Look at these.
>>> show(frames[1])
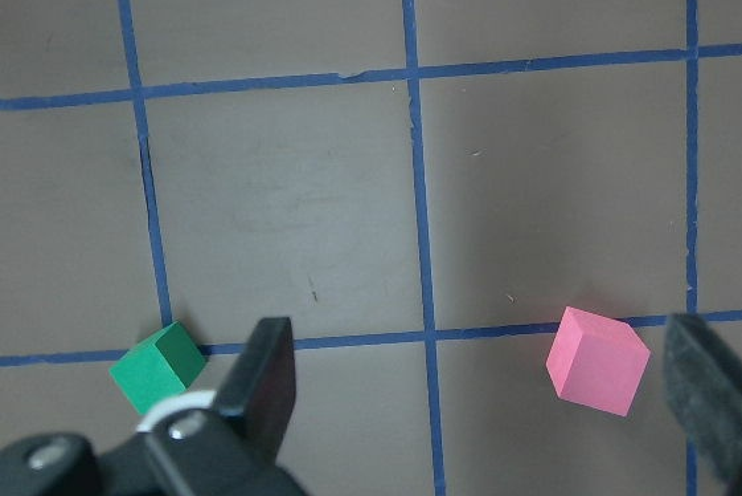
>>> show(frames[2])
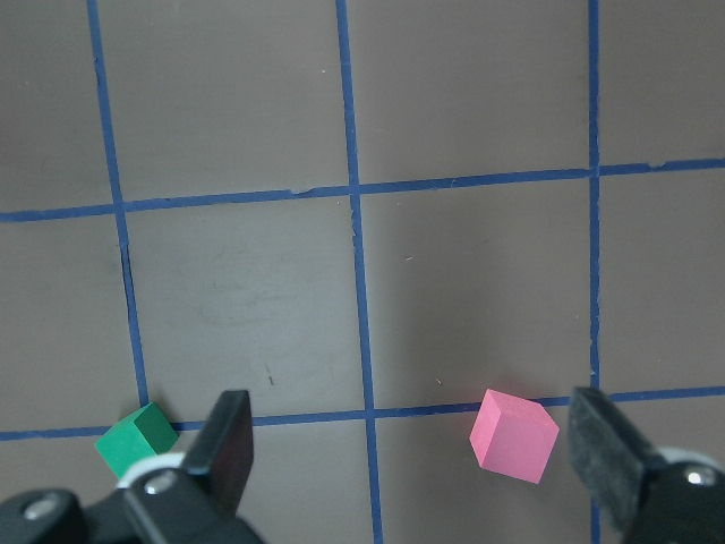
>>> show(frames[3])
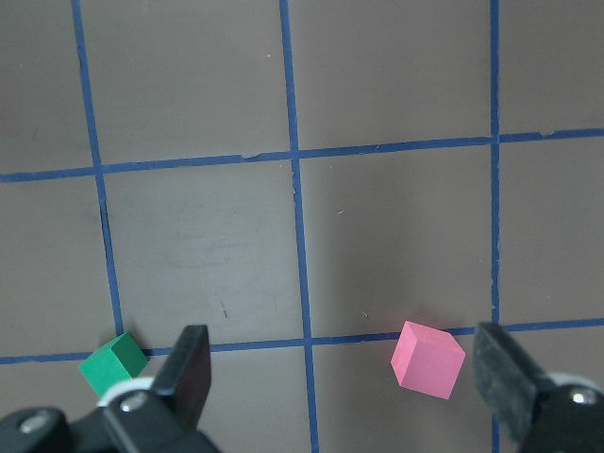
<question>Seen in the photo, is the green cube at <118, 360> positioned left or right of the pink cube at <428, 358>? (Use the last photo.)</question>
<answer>left</answer>
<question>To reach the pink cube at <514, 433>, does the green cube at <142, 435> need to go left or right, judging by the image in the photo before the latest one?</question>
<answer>right</answer>
